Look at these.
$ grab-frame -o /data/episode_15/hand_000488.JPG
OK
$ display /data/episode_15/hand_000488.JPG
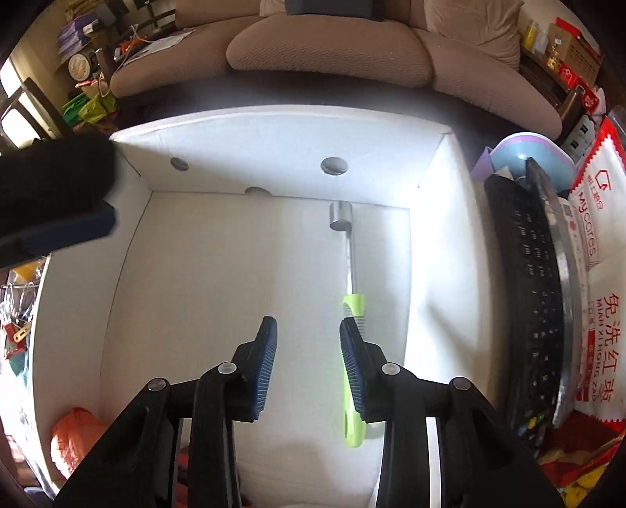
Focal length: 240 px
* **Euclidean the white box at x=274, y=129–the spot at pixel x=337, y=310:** 163 mm
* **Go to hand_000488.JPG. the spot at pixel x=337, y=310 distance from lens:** 207 mm
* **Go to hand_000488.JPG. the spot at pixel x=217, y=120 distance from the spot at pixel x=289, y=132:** 63 mm
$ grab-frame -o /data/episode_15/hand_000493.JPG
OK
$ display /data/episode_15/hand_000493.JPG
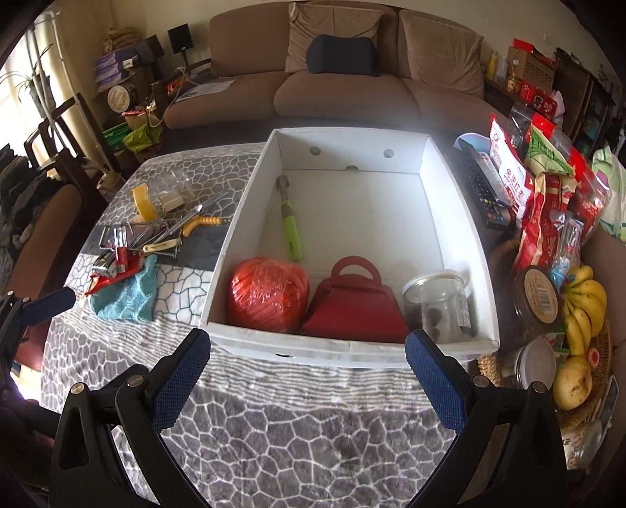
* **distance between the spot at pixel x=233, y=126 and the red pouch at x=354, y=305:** 1069 mm
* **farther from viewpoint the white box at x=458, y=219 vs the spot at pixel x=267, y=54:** The spot at pixel x=267, y=54
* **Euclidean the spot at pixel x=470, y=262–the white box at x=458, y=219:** 72 mm
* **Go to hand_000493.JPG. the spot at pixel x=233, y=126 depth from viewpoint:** 977 mm
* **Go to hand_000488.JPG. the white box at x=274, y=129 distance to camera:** 175 mm
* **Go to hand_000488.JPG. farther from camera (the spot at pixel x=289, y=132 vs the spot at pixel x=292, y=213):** The spot at pixel x=292, y=213
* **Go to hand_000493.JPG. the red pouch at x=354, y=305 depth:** 258 mm
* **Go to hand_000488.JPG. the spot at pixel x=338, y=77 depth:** 587 mm
